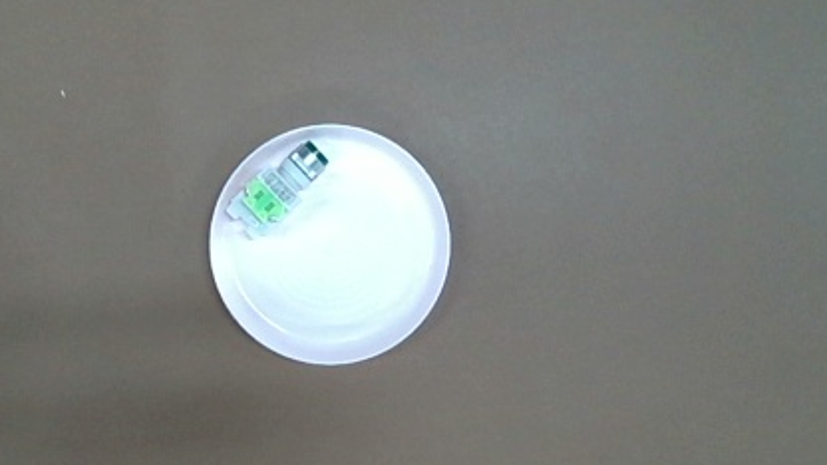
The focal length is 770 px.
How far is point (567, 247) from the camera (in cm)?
60.6
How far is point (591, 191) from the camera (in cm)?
60.2
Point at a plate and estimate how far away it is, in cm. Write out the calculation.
Pixel: (344, 277)
Edge pixels: (209, 245), (450, 245)
Size in pixels = 450 - 209 = 241 px
Real size ≈ 18.6 cm
Distance = focal length * real size / size in pixels = 770 * 18.6 / 241 = 59.4 cm
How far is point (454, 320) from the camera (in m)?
0.61
